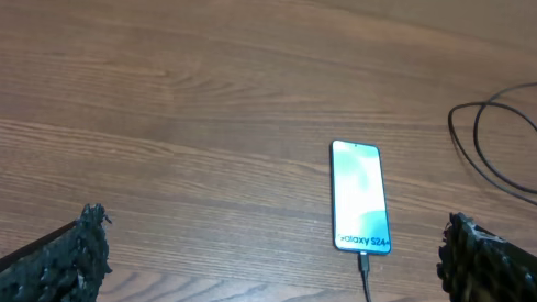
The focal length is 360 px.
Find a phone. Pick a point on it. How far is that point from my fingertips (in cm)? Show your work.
Where the fingertips would meet: pixel (276, 236), depth ~ 9.5 cm
Phone: pixel (360, 214), depth ~ 47.1 cm
Ahead = object depth - fingertip depth = 47.1 - 9.5 = 37.6 cm
Right of the fingertips ~ 10.8 cm
Down from the fingertips ~ 10.4 cm
Total distance = sqrt(ahead**2 + right**2 + down**2) = sqrt(37.6**2 + 10.8**2 + 10.4**2) = 40.5 cm
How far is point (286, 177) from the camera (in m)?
0.487
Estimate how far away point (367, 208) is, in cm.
47.9
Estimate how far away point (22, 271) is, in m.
0.066
